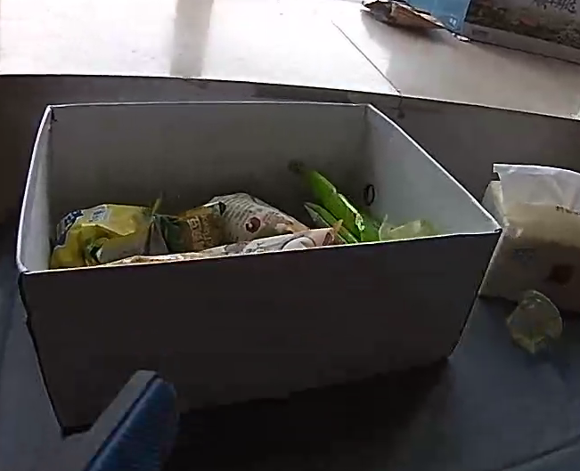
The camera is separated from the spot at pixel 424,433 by 13 in.
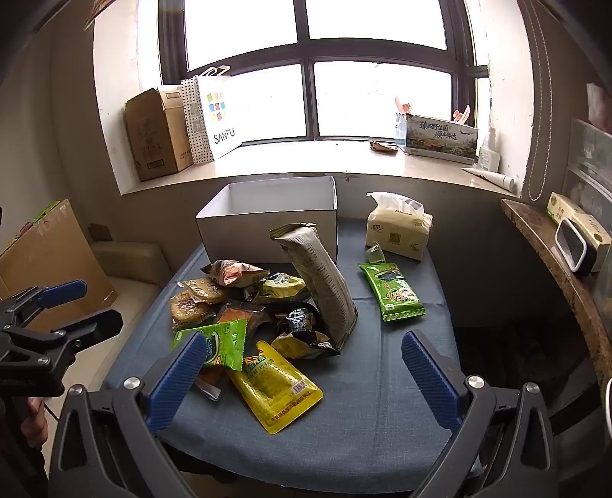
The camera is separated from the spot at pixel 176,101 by 27 in.
